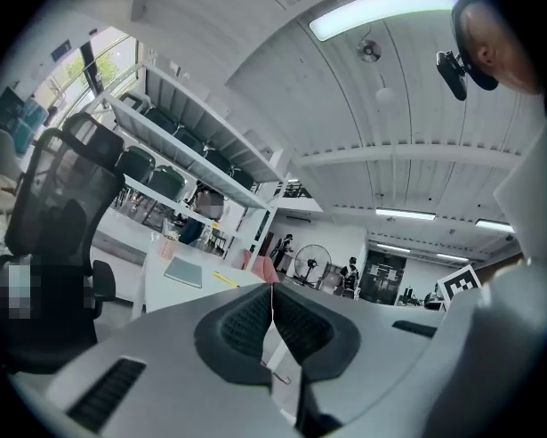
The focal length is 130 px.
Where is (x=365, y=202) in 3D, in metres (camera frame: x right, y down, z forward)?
(2.505, -0.449, 3.240)

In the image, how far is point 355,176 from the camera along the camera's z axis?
2.567 meters

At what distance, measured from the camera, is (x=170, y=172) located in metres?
0.982

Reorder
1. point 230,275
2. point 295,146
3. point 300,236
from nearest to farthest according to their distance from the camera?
point 230,275 < point 295,146 < point 300,236

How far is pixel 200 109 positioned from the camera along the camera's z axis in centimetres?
97.4

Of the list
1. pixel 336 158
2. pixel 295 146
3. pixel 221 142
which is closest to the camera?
pixel 221 142

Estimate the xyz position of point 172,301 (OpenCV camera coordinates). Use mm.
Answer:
(-299, 244, 303)

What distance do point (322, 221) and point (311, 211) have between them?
0.935 metres

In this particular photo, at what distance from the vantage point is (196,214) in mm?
1052

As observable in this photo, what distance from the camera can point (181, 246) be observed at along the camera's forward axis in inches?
58.17

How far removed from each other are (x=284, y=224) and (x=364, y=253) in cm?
383.8

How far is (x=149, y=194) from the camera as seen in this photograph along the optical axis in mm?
776

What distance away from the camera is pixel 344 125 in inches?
65.23

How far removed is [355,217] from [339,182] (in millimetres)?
1960

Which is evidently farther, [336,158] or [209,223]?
[336,158]

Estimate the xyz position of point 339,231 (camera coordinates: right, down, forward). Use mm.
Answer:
(2583, 509, 4943)

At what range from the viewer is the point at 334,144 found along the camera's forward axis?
2083 millimetres

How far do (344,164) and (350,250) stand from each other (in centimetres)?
338.8

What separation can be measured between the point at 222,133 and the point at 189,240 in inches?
55.63

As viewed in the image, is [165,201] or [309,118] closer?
[165,201]

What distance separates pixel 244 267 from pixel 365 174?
2.895 m

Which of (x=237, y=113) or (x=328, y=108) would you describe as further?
(x=237, y=113)

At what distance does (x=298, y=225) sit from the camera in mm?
6066
